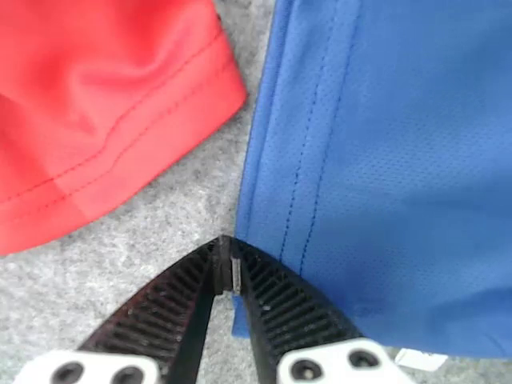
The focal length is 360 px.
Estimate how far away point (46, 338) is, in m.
0.14
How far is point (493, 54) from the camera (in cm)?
10.7
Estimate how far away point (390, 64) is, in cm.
10.6
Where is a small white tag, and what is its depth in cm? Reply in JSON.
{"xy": [419, 360], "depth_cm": 13.7}
